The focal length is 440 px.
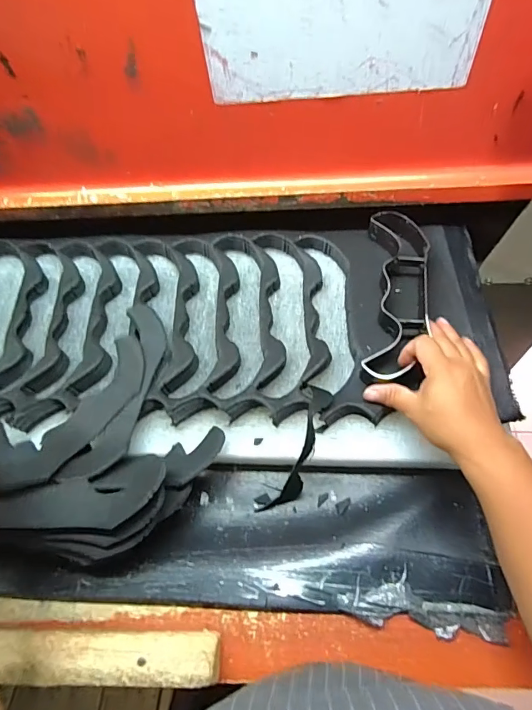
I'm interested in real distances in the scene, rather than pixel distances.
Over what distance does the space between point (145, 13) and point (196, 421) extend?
1.279ft

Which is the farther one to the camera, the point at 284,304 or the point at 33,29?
the point at 284,304

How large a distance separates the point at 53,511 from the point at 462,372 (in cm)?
39.9

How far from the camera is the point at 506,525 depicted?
0.361m

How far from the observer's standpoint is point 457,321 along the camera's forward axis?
19.57 inches

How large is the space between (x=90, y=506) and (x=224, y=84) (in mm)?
425

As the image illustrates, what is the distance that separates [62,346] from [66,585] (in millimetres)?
274

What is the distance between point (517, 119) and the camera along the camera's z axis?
1.504ft

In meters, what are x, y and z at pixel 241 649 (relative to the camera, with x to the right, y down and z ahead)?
(-0.022, 0.272, 0.410)

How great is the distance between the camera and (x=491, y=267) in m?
0.604

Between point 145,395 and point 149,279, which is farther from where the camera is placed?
point 149,279

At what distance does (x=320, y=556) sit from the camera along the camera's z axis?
439mm

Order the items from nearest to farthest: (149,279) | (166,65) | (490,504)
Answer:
(490,504), (166,65), (149,279)

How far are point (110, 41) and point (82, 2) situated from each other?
0.110 ft

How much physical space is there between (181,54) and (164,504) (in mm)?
430

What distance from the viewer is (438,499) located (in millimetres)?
467

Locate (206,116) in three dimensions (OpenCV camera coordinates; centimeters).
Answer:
(-6.3, -25.1, 46.6)

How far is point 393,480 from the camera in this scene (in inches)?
19.19

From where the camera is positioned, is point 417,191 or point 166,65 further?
point 417,191

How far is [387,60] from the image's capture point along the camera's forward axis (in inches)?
16.25

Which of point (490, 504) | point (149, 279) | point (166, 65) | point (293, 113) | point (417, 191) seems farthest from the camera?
point (149, 279)

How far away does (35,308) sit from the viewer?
0.589m

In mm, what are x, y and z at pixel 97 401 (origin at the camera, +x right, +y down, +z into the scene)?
(-186, 52, 490)
